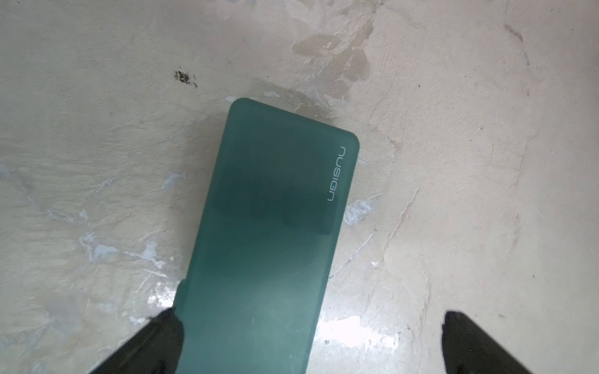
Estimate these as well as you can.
Q: Please estimate how far the spot at (405, 181) lies from the spot at (372, 355). [inches]
A: Around 4.1 inches.
Q: The spot at (367, 12) is less than 10 inches from camera, true?
A: Yes.
Q: camera to the spot at (428, 26) distance pls
[inches]
A: Around 6.6 inches.
Q: What's the distance from my viewpoint to the spot at (223, 232), in inches?
A: Around 5.1 inches.
Q: Can you see whether the spot at (236, 18) or the spot at (371, 300) is farther from the camera?
A: The spot at (371, 300).
Q: Report the depth value at the spot at (405, 181). [inches]
A: Around 6.7 inches.
Q: I want to know how far the spot at (372, 355) is from the camera. [inches]
A: Around 6.9 inches.
